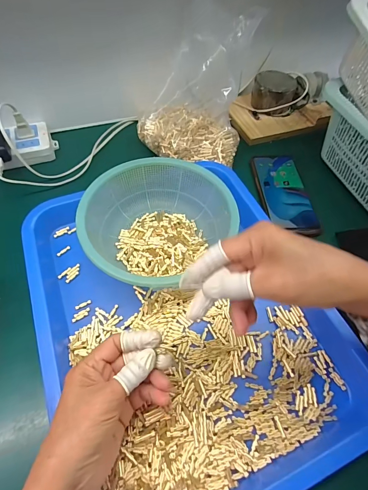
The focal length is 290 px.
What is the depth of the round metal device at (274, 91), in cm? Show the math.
Opposite edges: (251, 91), (297, 91)
True span parallel to the image plane ≈ 8.7 cm
Span in pixels = 297 − 251 = 46 px
Depth = focal length × true span / span in pixels = 290 × 8.7 / 46 = 54.8 cm
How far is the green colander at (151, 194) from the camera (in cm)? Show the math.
Opposite edges: (75, 223), (239, 223)
True span parallel to the image plane ≈ 21.2 cm
Span in pixels = 239 − 75 = 164 px
Depth = focal length × true span / span in pixels = 290 × 21.2 / 164 = 37.5 cm
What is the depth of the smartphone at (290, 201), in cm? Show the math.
Opposite edges: (268, 157), (301, 234)
True span parallel to the image plane ≈ 13.0 cm
Span in pixels = √((301 − 268)² + (234 − 157)²) = 84 px
Depth = focal length × true span / span in pixels = 290 × 13.0 / 84 = 44.9 cm
